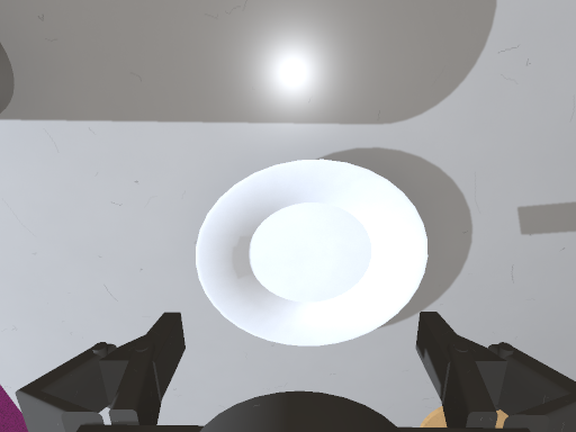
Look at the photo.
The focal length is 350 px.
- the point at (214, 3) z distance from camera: 16.8 cm
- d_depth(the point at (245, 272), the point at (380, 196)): 3.8 cm
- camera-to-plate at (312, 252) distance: 23.6 cm
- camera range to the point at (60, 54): 17.9 cm
